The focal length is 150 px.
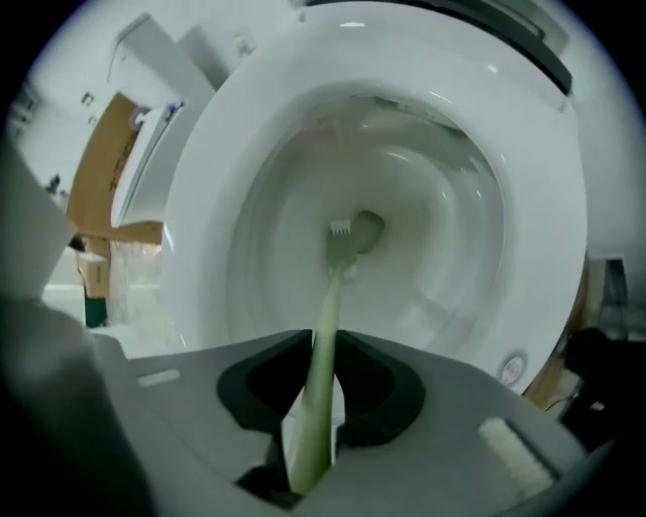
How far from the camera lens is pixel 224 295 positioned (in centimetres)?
11.1

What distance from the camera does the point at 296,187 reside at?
245 mm

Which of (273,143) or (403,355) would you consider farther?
(273,143)

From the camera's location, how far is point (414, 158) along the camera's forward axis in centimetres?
20.6

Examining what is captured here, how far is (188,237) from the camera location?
9.8 cm

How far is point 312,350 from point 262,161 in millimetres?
155

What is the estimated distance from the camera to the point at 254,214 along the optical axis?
0.673ft

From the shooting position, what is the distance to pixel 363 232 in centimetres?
33.0

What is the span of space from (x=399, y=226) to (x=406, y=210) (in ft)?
0.117

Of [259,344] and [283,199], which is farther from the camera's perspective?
[283,199]

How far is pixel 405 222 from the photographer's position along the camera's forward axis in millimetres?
276

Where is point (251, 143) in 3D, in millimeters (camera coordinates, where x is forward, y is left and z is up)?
(97, 58, 89)

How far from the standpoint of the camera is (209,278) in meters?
0.102

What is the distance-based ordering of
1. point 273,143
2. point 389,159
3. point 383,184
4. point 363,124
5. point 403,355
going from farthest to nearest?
point 383,184
point 389,159
point 363,124
point 273,143
point 403,355

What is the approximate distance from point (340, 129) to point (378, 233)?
0.217m

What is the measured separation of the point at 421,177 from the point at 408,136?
0.071 metres

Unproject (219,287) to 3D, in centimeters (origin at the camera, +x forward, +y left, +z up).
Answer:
(10.7, 8.5, -2.5)
